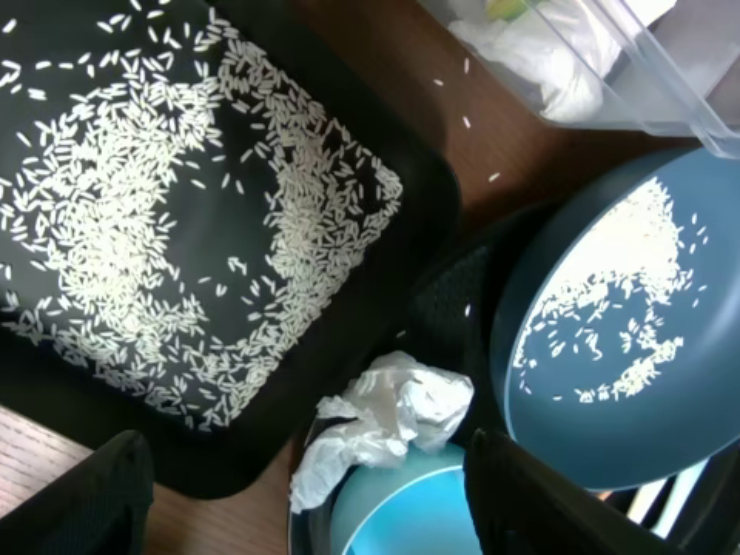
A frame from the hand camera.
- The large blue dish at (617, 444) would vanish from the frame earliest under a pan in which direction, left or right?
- left
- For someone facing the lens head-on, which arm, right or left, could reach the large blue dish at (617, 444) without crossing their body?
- left
